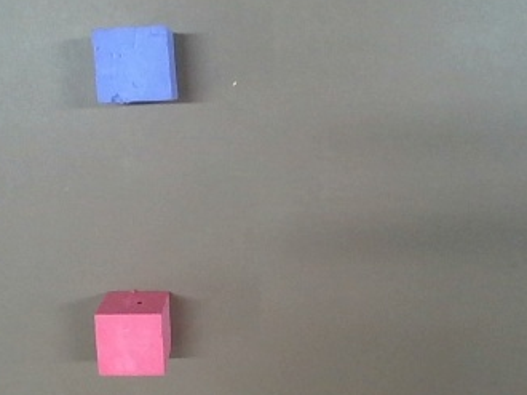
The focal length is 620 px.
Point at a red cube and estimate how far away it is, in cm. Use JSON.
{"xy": [134, 336], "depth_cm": 55.0}
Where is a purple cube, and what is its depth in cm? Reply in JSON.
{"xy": [134, 67], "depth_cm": 50.2}
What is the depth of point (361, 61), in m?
0.56
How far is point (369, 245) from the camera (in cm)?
59.4
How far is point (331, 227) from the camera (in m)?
0.59
